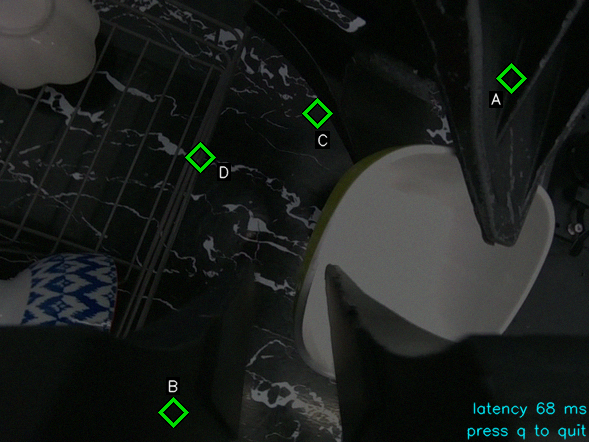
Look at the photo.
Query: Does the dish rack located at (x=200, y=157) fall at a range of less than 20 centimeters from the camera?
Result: no
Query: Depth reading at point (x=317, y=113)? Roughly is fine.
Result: I'd estimate 37 centimeters.
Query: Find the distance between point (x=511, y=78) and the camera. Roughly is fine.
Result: Somewhere near 11 centimeters.
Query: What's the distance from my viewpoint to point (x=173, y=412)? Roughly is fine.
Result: 6 centimeters.
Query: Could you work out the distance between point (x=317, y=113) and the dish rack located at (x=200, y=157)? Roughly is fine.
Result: 13 centimeters or so.
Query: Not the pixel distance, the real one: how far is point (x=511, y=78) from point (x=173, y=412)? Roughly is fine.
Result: About 13 centimeters apart.
